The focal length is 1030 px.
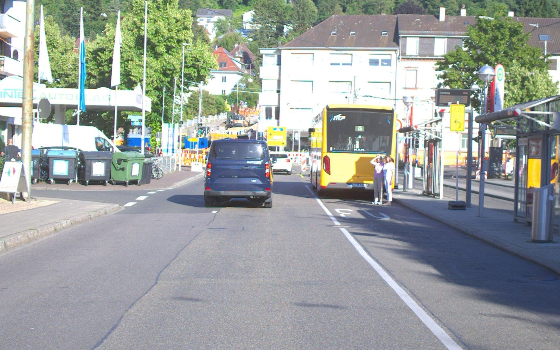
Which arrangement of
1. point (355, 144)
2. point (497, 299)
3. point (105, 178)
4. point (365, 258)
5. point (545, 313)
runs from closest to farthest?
point (545, 313) < point (497, 299) < point (365, 258) < point (355, 144) < point (105, 178)

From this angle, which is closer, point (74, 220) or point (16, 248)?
point (16, 248)

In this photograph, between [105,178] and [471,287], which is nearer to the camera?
[471,287]

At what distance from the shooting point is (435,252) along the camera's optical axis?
58.3 feet

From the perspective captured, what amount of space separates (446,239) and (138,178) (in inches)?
1013

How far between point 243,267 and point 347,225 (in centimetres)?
899

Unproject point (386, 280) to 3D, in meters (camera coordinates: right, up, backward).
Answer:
(1.39, -1.36, -13.49)

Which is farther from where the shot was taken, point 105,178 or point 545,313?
point 105,178

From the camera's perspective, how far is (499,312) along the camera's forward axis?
11.0 metres

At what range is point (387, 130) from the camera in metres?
35.0

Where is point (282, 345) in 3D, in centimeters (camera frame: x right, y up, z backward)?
(2, -140, -855)

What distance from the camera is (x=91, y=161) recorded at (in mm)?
43997

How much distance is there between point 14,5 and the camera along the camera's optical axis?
68.1m

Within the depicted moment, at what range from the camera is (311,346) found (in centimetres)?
861

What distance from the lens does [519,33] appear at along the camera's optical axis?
72908 mm

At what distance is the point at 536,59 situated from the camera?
72.0m

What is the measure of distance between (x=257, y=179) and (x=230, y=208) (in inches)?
61.5

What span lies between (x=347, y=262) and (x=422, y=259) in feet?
4.96

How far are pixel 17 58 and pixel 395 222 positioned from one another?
148ft

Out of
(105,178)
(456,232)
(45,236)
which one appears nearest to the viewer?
(45,236)

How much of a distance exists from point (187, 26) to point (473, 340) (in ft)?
233

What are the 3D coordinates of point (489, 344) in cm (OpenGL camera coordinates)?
(180, -144, -888)

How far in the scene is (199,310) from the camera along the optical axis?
10.6 meters
